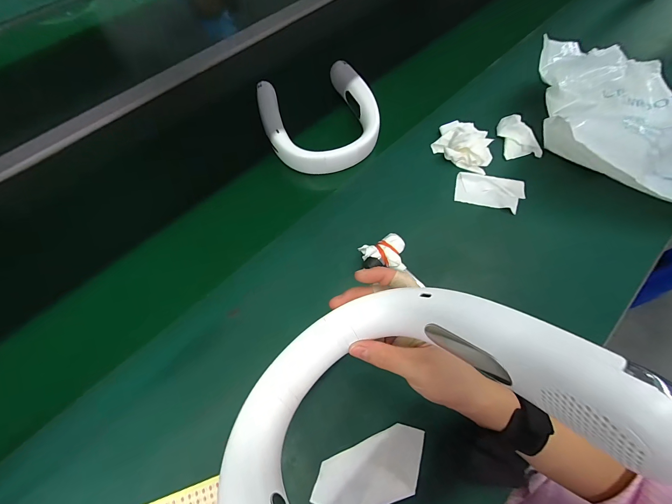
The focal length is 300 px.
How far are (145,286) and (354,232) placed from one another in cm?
29.0

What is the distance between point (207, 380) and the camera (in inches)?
15.16

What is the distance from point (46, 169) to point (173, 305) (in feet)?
1.504

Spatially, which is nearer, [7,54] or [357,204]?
[357,204]

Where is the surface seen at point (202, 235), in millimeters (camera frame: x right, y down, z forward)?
(-195, -25, 441)

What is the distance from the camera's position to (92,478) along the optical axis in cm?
30.6

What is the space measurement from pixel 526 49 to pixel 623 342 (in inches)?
45.37

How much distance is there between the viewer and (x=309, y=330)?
24.7 cm

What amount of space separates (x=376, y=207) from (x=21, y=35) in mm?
912

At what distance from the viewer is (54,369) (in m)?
0.363

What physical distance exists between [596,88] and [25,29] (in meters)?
1.142

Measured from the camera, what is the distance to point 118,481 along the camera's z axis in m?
0.309

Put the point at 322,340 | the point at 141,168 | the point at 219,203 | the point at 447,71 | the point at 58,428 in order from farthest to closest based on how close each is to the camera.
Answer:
the point at 141,168
the point at 447,71
the point at 219,203
the point at 58,428
the point at 322,340

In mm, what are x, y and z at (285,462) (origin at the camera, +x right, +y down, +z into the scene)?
(-52, 218, 312)

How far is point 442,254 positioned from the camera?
1.414ft

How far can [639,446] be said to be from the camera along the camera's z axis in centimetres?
11.5

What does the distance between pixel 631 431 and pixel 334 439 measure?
27.4 centimetres

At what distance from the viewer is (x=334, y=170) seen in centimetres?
46.6

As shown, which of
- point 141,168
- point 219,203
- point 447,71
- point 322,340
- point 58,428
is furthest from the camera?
point 141,168

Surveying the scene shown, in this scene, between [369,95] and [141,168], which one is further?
[141,168]

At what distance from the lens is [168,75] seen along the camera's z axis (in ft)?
1.936

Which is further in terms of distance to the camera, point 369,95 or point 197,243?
point 369,95

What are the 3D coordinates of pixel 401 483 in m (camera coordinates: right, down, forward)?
(0.066, 0.232, 0.302)
